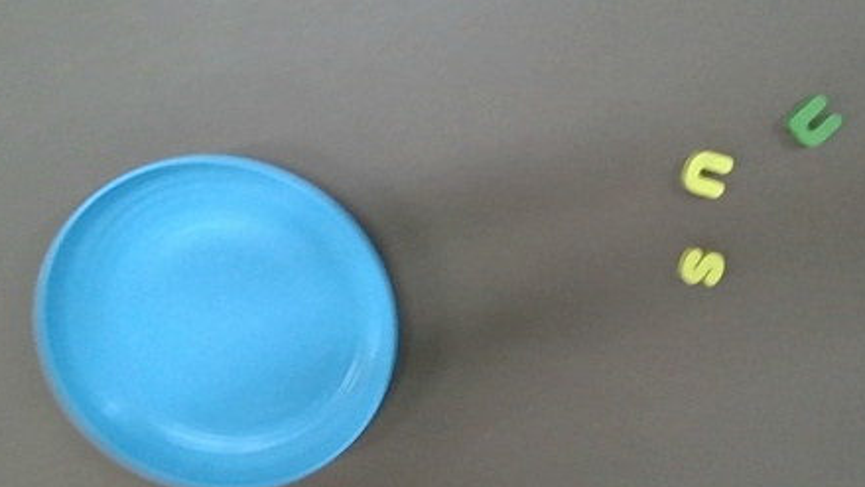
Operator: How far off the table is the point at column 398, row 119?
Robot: 0 millimeters
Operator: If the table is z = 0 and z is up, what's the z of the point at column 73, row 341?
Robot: 17 millimeters
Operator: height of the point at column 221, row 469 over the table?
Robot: 19 millimeters
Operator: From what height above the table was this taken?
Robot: 431 millimeters
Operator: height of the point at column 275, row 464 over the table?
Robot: 20 millimeters
